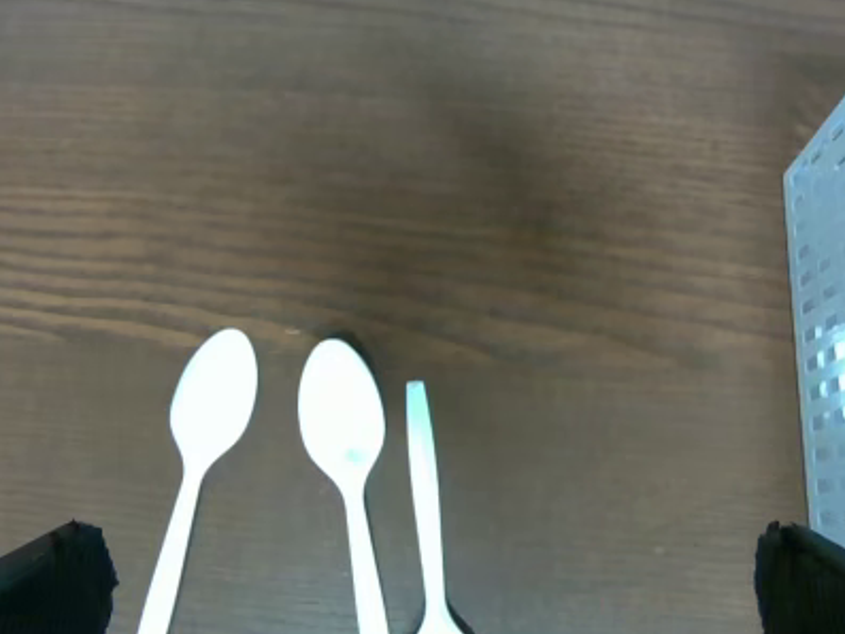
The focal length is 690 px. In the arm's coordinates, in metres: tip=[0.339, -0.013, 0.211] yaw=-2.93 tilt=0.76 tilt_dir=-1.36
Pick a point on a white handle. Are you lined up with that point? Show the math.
White handle: pixel (158, 607)
Going straight down, the gripper lands at: (420, 546)
Error right in the picture ≈ -0.113 m
Error up in the picture ≈ -0.028 m
Picture right, in the arm's axes = (cos(yaw), sin(yaw)) = (cos(-2.93), sin(-2.93)) = (-0.978, -0.210)
Picture up, in the arm's axes = (-sin(yaw), cos(yaw)) = (0.210, -0.978)
Move = error right × picture right + error up × picture up = -0.113 × (-0.978, -0.210) + (-0.028) × (0.210, -0.978) = (0.105, 0.051) m
Goal = tip + move = (0.339, -0.013) + (0.105, 0.051) = (0.444, 0.038) m
Length of the move = √(0.105² + 0.051²) = 0.117 m
Lined up (within 0.02 m)? 0.117 ≥ 0.02, so no
